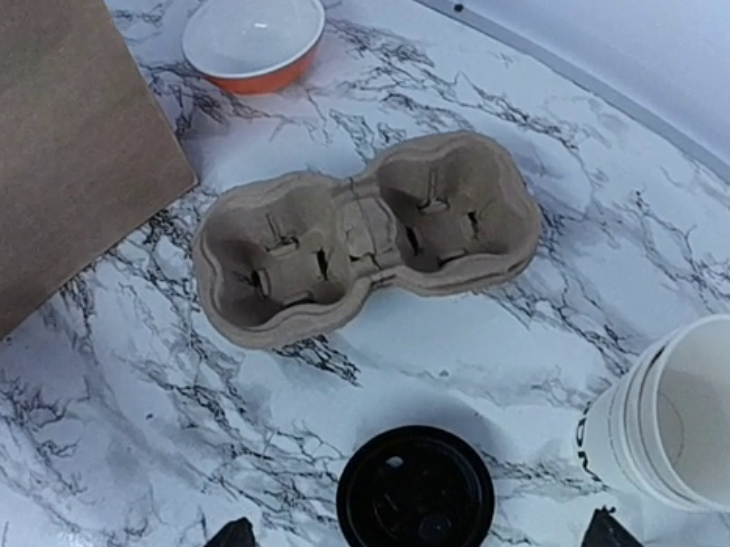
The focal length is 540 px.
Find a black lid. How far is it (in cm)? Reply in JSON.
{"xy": [415, 494], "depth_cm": 30.4}
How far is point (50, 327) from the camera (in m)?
0.342
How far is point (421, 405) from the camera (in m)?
0.338
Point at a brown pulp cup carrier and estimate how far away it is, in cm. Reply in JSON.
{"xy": [438, 219], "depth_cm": 37.1}
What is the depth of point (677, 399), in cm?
29.1
